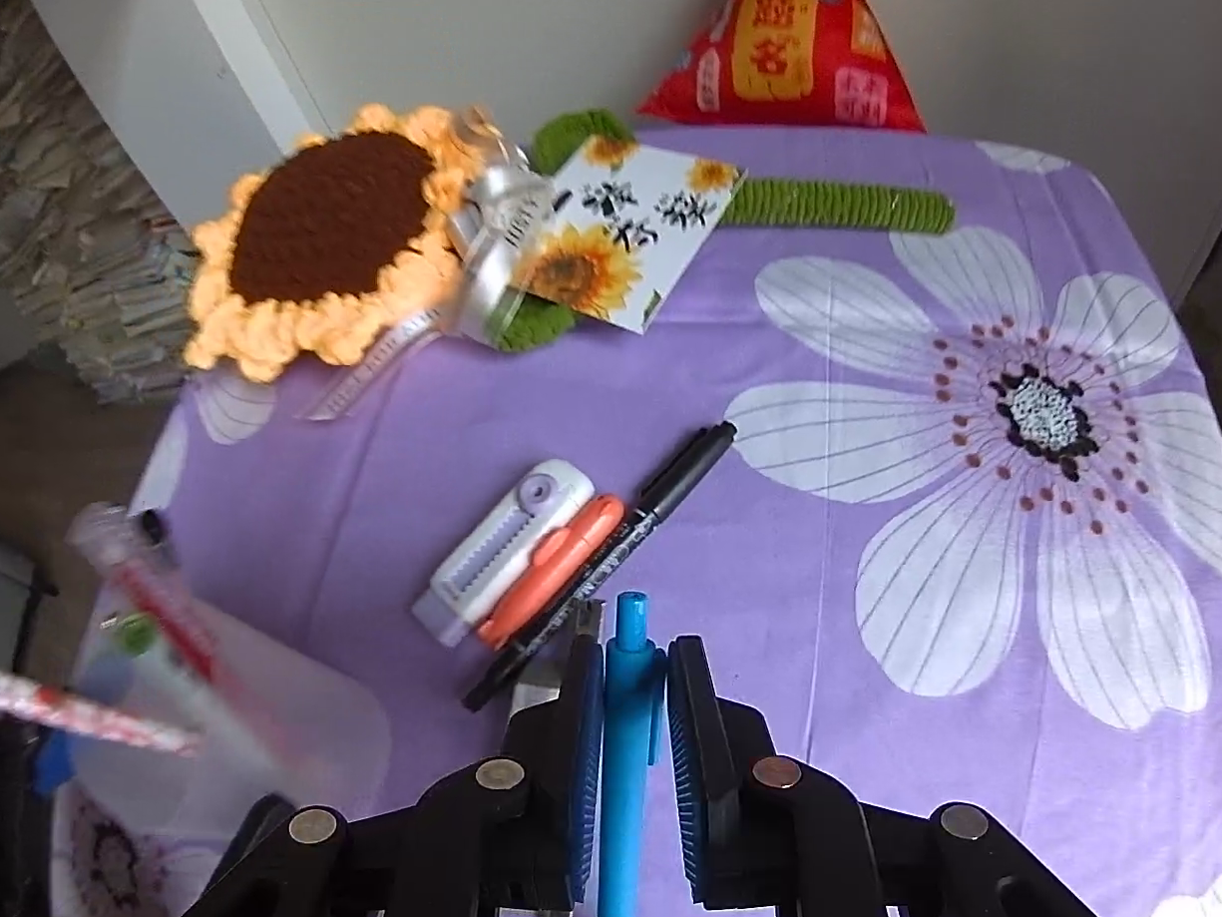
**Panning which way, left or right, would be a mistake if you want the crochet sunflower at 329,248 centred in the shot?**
right

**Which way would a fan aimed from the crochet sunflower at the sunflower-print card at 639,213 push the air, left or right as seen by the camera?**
right

